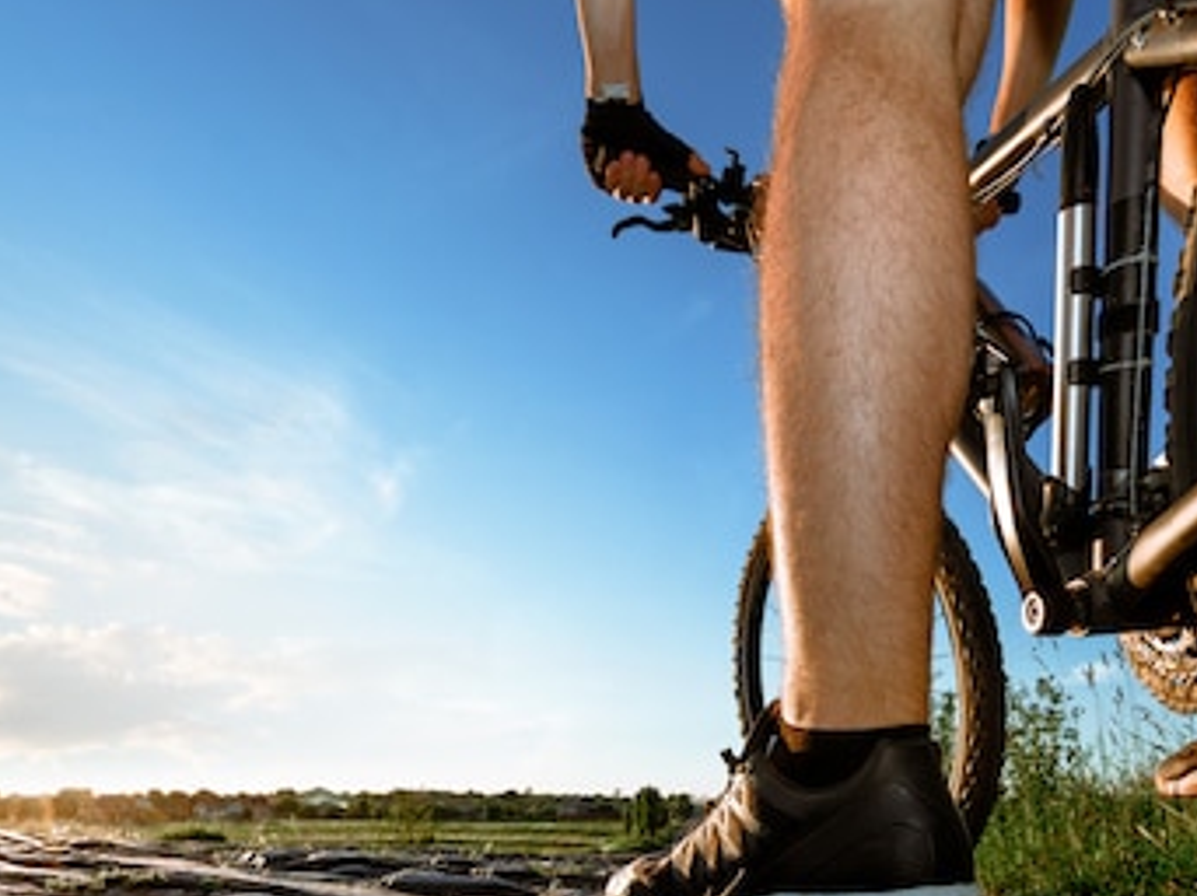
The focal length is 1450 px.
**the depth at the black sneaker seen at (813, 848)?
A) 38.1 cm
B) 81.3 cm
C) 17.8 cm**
B) 81.3 cm

